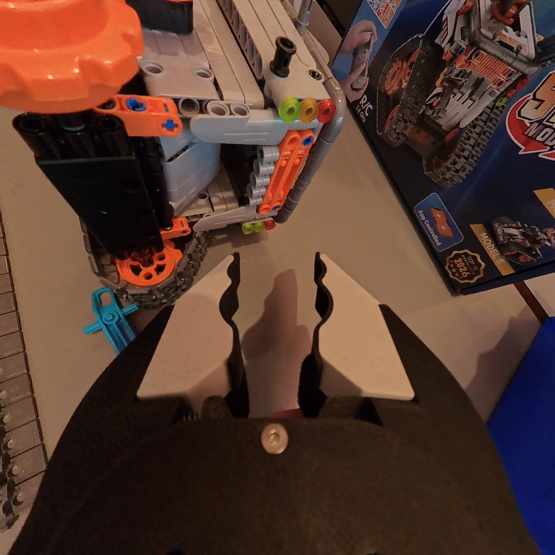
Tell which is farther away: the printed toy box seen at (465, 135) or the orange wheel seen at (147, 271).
I'd go with the printed toy box.
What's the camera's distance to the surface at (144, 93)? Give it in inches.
The surface at (144, 93) sits about 3.1 in away.
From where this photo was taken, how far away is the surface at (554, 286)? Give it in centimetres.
Depth: 27.8 cm.
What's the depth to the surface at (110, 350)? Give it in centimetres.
Roughly 14.0 cm.
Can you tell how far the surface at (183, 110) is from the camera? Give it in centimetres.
About 7.9 cm.
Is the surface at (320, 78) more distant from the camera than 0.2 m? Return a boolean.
False
